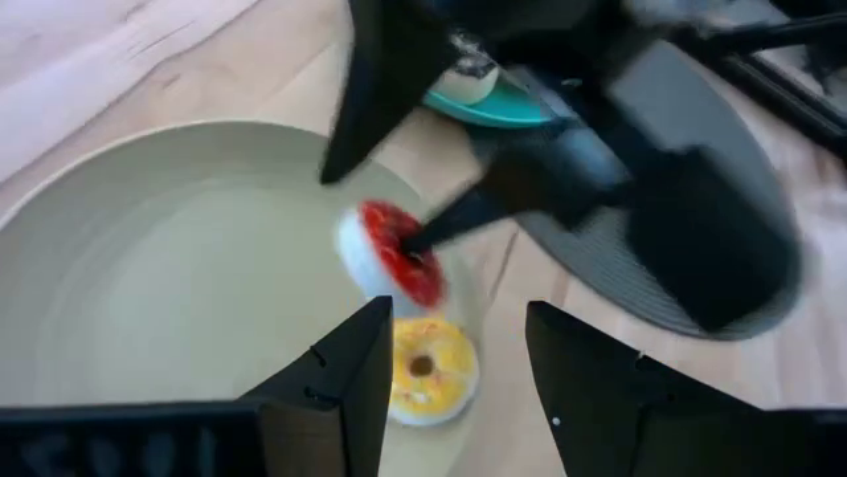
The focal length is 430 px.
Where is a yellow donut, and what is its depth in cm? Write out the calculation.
Position in the image: (437, 366)
Endpoints: (432, 424), (437, 318)
Size in pixels = sqrt((437 - 432)^2 + (424 - 318)^2) = 106 px
True size: about 4.6 cm
Distance = focal length * true size / size in pixels = 430 * 4.6 / 106 = 18.7 cm
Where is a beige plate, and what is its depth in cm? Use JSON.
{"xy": [175, 284], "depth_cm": 18.5}
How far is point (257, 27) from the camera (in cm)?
27.2
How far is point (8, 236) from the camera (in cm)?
16.6
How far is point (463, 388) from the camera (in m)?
0.186
